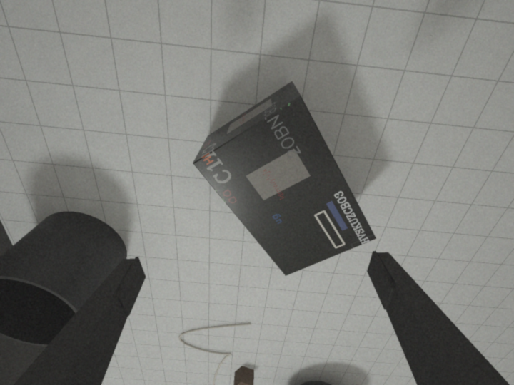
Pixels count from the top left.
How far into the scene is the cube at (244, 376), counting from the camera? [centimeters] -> roughly 39.5 cm
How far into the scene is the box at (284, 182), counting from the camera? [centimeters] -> roughly 17.9 cm
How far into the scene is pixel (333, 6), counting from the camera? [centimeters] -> roughly 17.4 cm
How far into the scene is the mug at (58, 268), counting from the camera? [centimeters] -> roughly 21.3 cm
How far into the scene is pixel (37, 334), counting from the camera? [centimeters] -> roughly 24.4 cm
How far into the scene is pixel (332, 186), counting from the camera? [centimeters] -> roughly 18.0 cm
